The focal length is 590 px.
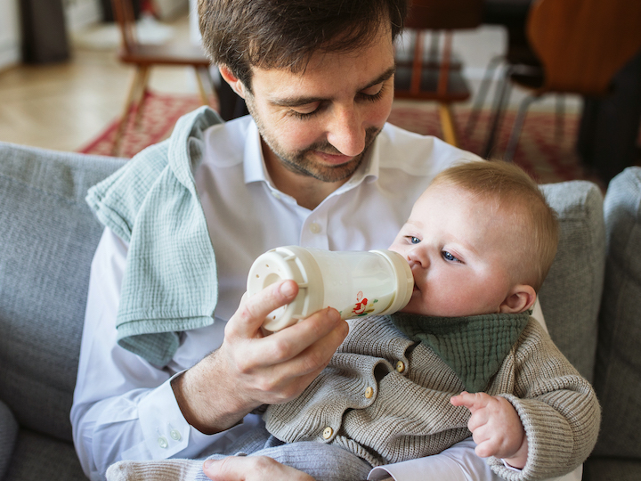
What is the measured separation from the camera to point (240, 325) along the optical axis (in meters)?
0.78

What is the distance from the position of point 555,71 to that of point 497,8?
0.56 m

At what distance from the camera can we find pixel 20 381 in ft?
4.03

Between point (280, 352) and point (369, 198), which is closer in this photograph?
point (280, 352)

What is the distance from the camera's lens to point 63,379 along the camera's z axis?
4.04ft

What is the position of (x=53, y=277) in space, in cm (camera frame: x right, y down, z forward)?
(-55, 8, 121)

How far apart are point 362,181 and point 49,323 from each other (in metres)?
0.71

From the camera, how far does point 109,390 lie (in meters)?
1.11

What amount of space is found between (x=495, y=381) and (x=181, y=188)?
0.66 metres

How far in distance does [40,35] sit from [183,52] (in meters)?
2.85

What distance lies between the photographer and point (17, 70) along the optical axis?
5548mm

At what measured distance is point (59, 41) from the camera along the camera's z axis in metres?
5.87

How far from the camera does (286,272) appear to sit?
0.75m

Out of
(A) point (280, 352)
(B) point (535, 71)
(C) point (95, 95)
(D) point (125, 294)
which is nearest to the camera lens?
(A) point (280, 352)

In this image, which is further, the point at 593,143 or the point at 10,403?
the point at 593,143

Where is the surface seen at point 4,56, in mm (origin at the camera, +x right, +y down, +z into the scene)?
(-2991, -1737, 5543)

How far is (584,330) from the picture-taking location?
1.28 metres

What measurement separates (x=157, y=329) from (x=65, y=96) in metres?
4.58

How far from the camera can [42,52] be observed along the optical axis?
5.75m

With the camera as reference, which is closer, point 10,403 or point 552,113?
point 10,403

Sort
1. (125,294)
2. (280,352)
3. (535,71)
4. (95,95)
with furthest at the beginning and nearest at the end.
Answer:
1. (95,95)
2. (535,71)
3. (125,294)
4. (280,352)

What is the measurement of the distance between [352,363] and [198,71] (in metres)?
3.18

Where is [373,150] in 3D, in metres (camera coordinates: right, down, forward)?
(0.11, -0.18, 1.20)
